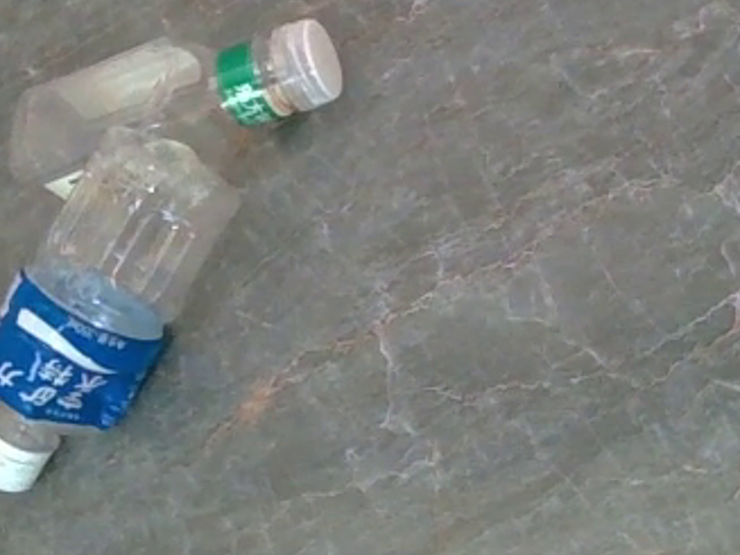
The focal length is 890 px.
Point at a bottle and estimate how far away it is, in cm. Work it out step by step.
Position in the image: (272, 78)
Edge pixels: (11, 153), (329, 41)
Apparent size = √((329 − 11)² + (153 − 41)²) = 337 px
Real size ≈ 16.4 cm
Depth = focal length × real size ÷ apparent size = 890 × 16.4 ÷ 337 = 43.3 cm
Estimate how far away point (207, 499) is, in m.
0.358
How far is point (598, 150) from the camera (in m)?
0.366
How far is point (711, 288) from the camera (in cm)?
31.9
